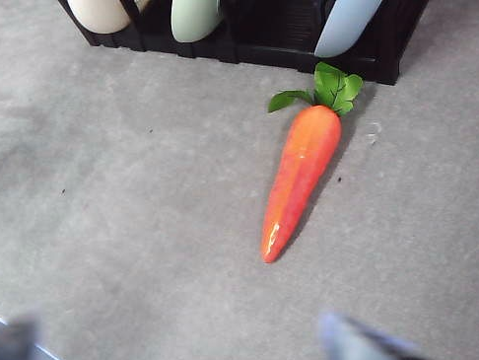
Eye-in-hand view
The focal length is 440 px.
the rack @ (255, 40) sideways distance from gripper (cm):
right by 8
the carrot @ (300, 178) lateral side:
right
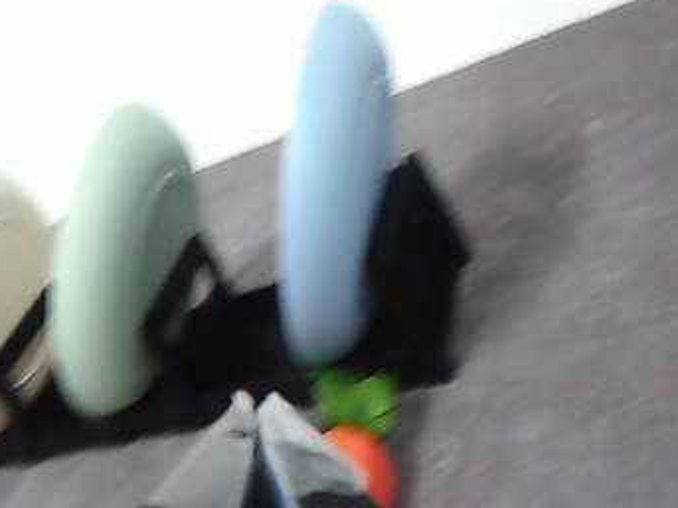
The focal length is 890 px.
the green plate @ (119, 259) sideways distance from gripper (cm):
left by 8
